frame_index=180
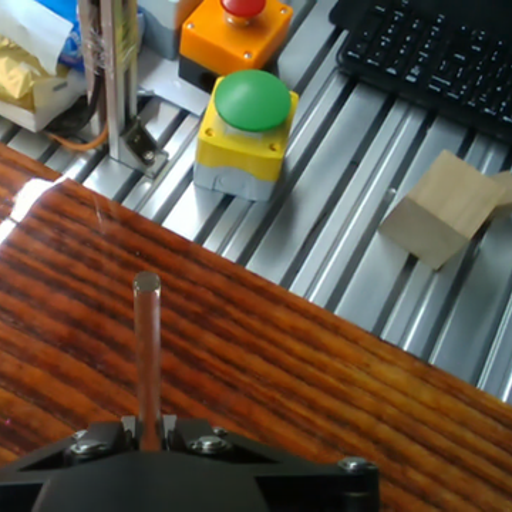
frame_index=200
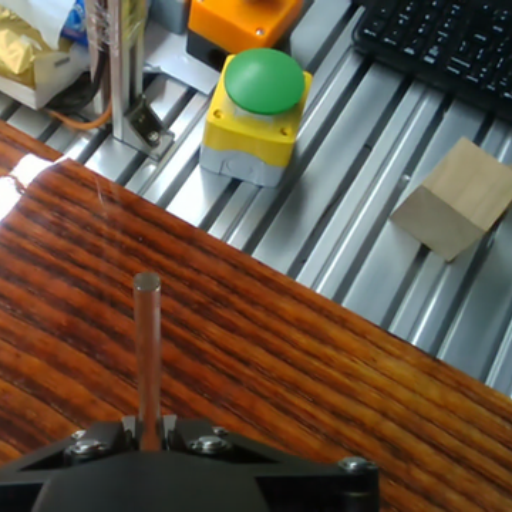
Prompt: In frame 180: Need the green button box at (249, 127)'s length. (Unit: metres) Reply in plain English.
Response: Estimated 0.103 meters.

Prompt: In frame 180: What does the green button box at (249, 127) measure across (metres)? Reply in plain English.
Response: Looks like 0.072 meters.

